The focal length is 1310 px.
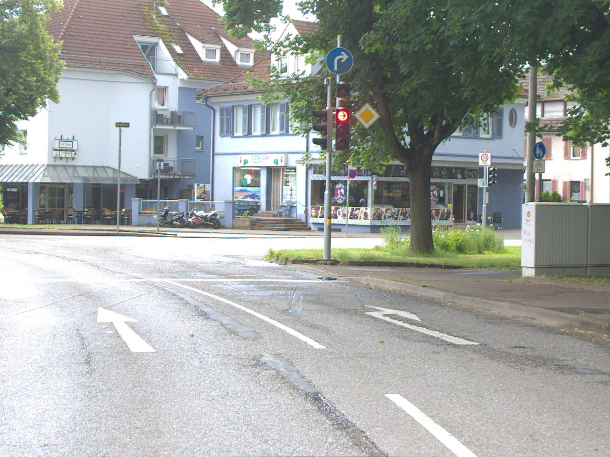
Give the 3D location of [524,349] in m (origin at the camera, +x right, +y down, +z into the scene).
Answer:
(2.16, 1.19, 12.87)

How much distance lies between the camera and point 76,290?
20006 millimetres

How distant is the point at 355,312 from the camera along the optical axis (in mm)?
16985

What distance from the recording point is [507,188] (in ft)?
225

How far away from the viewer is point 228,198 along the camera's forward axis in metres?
72.6

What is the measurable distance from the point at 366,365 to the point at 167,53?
6991 centimetres

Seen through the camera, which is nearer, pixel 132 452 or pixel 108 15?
pixel 132 452

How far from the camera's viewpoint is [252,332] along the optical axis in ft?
47.1

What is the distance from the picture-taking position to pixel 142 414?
917cm

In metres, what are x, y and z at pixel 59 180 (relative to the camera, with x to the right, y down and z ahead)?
(-14.56, -2.82, 77.52)

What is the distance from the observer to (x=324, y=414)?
30.1 feet

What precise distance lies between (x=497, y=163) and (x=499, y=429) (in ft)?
172

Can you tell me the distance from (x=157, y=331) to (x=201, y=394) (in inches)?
174

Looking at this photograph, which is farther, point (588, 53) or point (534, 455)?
point (588, 53)

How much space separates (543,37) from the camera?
1984 cm

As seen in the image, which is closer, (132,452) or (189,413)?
(132,452)

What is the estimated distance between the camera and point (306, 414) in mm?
9239

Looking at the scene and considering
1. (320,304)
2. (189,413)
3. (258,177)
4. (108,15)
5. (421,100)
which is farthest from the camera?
(108,15)

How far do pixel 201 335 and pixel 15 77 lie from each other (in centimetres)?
4127

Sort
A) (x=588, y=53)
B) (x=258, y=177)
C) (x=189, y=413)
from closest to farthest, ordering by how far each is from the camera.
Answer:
(x=189, y=413), (x=588, y=53), (x=258, y=177)

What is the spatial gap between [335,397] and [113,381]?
1.95 meters

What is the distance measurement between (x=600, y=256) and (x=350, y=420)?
14.6m

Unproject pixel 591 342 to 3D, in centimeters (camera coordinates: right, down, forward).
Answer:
(299, 118, 1359)
